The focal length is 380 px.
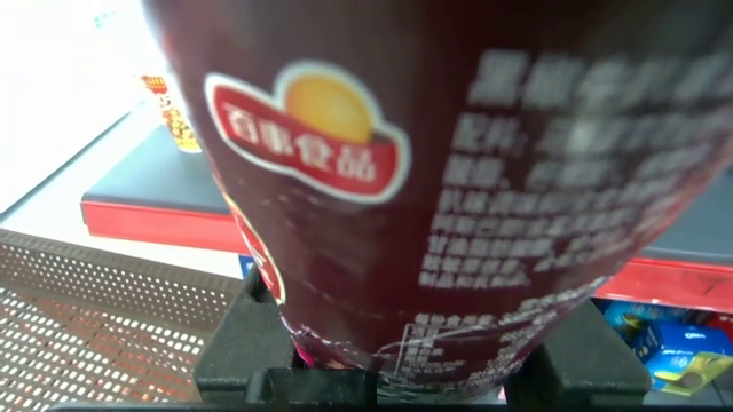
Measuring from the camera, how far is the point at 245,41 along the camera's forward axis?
0.032 meters

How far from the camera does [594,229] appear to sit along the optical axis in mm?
41

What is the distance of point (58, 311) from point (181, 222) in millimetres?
200

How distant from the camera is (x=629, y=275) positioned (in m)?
0.327

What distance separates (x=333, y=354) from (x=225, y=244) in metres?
0.332

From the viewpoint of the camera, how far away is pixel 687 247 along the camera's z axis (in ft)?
1.086

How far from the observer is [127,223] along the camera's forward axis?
1.261ft

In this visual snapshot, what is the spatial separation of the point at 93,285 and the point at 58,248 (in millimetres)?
51

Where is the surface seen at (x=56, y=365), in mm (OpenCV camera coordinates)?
(-310, 159, 381)

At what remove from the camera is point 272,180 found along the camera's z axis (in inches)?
1.67

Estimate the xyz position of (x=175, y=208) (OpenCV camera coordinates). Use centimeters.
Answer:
(-18.5, 0.1, 37.2)

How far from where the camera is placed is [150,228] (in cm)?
38.1

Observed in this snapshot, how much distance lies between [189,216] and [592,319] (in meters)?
0.364

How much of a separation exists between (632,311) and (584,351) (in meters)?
0.632

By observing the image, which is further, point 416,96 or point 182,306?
point 182,306

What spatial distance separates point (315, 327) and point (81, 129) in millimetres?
2157

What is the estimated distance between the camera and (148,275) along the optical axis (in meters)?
0.377

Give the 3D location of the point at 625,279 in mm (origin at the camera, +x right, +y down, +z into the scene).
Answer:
(226, 62, 329)

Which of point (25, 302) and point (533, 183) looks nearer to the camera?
point (533, 183)

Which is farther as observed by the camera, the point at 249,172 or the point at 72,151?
the point at 72,151

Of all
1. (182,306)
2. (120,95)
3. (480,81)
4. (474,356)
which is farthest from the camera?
(120,95)

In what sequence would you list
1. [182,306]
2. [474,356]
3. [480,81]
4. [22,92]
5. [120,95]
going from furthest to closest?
[120,95]
[22,92]
[182,306]
[474,356]
[480,81]

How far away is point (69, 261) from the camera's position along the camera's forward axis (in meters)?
0.396
